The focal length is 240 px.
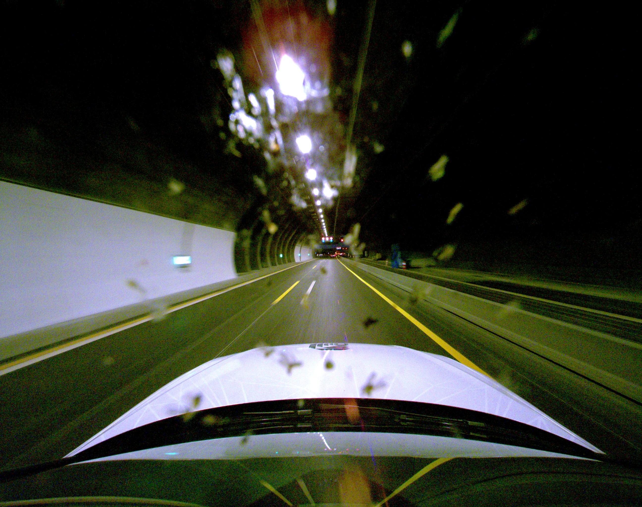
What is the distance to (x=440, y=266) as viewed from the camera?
22010 millimetres

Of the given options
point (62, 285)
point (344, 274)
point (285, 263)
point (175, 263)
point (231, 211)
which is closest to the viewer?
point (62, 285)

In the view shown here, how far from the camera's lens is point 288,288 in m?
10.6

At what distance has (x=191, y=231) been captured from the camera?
11.1 m

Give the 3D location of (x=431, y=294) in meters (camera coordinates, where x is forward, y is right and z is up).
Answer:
(7.02, 3.10, -1.22)

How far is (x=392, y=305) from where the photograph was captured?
6.81 metres

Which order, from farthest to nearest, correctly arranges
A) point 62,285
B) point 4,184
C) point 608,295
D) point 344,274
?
point 344,274 → point 608,295 → point 62,285 → point 4,184

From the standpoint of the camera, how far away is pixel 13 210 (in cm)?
488

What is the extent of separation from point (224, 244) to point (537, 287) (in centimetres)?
1582

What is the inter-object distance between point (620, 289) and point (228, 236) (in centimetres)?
1773

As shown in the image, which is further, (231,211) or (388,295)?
(231,211)

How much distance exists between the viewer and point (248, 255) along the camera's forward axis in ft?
62.8

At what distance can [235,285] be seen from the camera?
11724 millimetres

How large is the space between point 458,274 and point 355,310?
41.9 ft

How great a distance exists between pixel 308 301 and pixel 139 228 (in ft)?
20.5

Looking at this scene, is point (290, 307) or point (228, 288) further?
point (228, 288)

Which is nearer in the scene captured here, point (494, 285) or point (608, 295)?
point (608, 295)

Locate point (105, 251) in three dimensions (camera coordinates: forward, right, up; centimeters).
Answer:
(698, -639, 2)

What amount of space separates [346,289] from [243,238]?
11.6 metres

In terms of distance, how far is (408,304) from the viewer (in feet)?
23.2

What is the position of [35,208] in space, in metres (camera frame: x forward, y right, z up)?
(5.23, -6.32, 0.94)

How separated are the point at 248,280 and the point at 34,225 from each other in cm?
936

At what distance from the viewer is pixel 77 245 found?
6.18m
